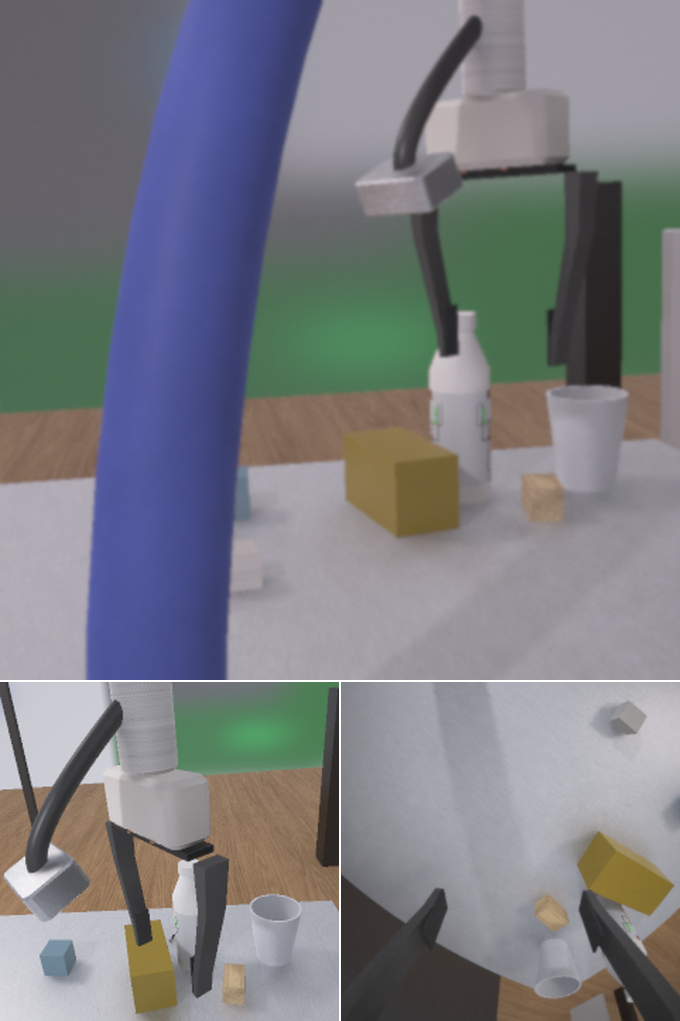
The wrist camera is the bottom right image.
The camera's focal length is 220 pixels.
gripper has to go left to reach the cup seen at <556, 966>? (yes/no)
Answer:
no
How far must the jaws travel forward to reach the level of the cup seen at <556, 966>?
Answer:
I'd say 8.3 centimetres.
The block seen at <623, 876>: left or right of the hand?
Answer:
Confirmed: right.
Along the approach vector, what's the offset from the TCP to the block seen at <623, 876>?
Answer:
Close to 8.7 centimetres.
